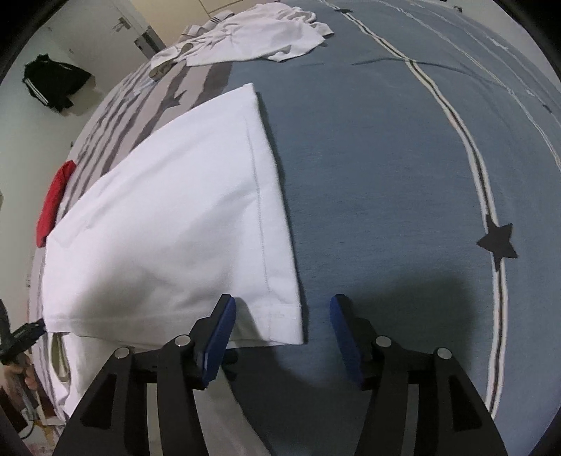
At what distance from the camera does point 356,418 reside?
0.083 meters

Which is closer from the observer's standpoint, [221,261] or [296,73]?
[221,261]

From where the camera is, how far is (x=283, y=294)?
0.372 feet

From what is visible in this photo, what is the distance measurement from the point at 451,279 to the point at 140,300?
0.207 meters

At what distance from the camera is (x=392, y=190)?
115mm

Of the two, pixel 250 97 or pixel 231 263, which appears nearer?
pixel 231 263

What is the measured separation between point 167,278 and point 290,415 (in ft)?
0.387

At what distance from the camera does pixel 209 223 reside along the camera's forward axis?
0.441ft

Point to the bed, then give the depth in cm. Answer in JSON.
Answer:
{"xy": [385, 158], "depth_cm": 12.2}

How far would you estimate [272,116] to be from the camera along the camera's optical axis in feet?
0.537

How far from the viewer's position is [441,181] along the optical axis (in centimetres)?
10.7

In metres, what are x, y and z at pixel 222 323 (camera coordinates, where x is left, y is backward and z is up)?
(0.026, -0.090, -0.036)

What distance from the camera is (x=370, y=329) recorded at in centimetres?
8.0

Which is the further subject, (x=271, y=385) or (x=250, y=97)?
(x=250, y=97)

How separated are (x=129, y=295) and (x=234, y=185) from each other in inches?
4.70

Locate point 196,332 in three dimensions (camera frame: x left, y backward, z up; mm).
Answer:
(35, -80, -38)

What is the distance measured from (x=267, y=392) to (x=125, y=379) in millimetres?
80

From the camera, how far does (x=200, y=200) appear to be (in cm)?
14.2
